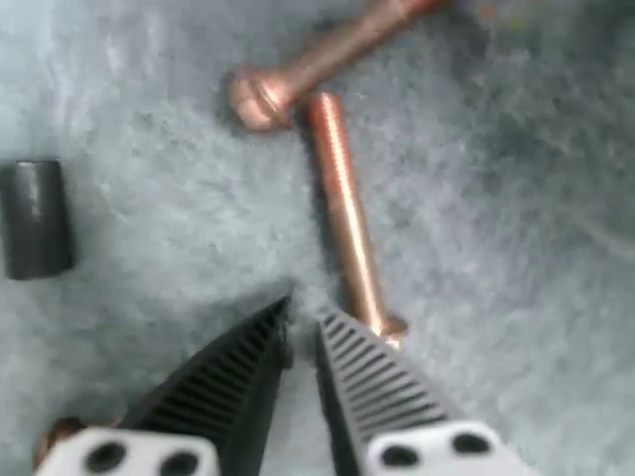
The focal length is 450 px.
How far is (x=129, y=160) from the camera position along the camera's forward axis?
13.5 cm

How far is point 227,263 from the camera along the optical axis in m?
0.136

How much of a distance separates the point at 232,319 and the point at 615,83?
0.395ft

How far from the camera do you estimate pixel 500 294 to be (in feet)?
0.404

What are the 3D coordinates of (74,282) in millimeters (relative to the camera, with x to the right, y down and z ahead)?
(-81, 14, 149)

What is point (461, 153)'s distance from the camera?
11.6 centimetres

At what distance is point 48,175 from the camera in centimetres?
13.2

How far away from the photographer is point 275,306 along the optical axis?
12.1 centimetres

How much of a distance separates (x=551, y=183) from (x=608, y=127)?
0.018 meters

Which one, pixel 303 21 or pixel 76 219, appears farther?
pixel 76 219

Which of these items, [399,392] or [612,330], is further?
[612,330]

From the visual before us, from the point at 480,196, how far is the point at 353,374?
0.189ft

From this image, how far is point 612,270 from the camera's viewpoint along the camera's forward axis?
116 millimetres

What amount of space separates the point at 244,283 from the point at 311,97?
0.058 m

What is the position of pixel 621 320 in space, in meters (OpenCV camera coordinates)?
(0.081, 0.022, 0.119)

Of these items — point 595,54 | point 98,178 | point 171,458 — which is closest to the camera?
point 171,458

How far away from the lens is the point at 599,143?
109 mm

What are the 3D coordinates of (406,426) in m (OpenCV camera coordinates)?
(0.016, 0.033, 0.079)

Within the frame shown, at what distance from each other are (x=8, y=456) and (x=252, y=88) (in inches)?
6.88

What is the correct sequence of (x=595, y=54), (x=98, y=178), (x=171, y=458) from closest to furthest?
(x=171, y=458), (x=595, y=54), (x=98, y=178)

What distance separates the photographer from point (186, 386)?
9.2 cm

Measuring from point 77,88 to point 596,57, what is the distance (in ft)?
0.459
